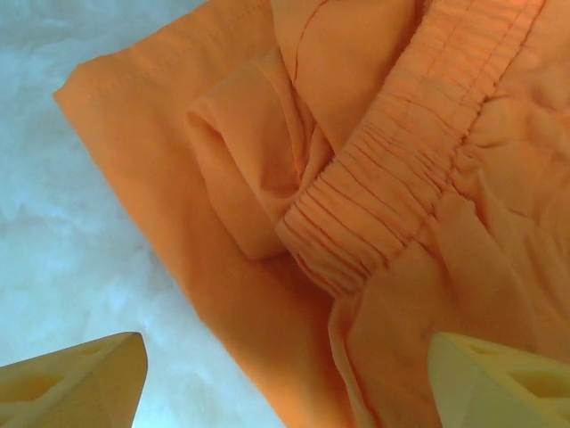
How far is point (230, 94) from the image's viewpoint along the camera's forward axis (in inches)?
6.10

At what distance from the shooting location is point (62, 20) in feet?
0.64

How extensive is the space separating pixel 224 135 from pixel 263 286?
0.07 meters

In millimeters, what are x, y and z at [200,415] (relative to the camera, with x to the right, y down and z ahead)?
(-38, 89, 157)

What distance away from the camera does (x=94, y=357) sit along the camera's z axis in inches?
2.95

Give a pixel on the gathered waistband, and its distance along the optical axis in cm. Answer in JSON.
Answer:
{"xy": [392, 205], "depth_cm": 13.4}

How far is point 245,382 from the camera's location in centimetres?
16.1

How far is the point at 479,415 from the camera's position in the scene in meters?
0.07

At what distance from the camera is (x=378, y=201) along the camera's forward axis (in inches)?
5.27

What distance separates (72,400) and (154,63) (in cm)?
16.2

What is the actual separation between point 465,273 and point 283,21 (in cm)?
13.1

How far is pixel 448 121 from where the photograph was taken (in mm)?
141

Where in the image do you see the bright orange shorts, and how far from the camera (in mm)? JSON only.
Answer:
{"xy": [258, 125], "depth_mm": 152}

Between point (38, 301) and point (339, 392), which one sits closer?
point (339, 392)

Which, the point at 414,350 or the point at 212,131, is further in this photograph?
the point at 212,131

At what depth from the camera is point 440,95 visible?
142mm

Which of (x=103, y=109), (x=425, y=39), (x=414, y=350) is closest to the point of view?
(x=414, y=350)

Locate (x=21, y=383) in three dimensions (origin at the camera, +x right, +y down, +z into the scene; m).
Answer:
(-0.052, 0.033, 0.069)

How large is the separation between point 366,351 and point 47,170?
0.575 feet
